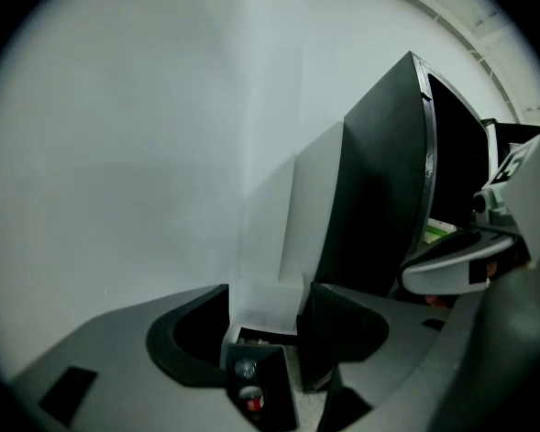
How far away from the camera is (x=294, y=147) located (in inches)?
16.01

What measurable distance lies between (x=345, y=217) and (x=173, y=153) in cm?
44.0

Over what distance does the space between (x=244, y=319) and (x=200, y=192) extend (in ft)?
2.001

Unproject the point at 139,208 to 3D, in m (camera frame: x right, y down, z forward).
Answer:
(-0.128, -0.008, 0.106)

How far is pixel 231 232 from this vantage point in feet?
1.214

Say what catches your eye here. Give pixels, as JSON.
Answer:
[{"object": "dark bin", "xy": [263, 403]}, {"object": "clear bottle", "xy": [247, 379]}]

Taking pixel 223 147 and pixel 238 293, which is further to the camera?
pixel 238 293

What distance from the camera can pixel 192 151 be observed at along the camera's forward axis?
17.3 cm

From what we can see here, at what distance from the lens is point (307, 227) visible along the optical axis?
1.740 feet

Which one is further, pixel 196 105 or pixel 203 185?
pixel 203 185

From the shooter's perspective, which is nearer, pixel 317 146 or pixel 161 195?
pixel 161 195

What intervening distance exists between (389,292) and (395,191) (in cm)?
18.2

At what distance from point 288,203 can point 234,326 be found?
21.97 inches

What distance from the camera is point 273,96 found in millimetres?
375

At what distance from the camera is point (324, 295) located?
75 millimetres

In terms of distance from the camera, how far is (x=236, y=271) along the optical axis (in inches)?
17.87

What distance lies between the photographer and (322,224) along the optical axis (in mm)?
522

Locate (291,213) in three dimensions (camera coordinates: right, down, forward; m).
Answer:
(0.081, -0.011, 0.524)
